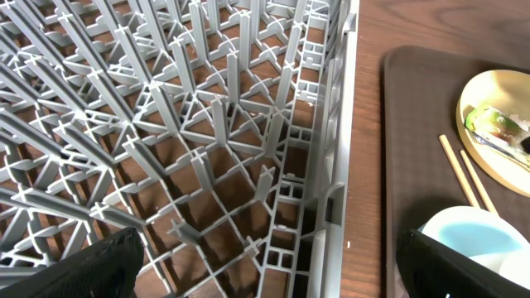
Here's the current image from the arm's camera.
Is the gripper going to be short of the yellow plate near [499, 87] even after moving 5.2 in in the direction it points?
yep

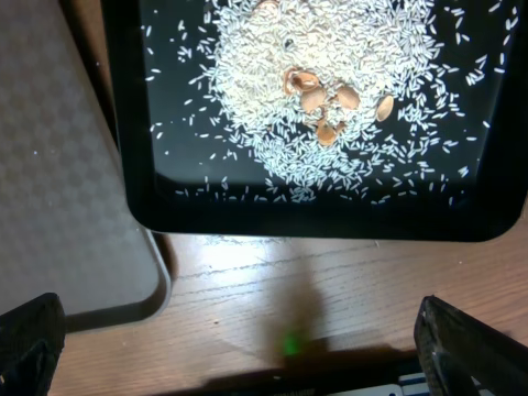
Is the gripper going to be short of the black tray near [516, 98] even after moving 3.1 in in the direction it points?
yep

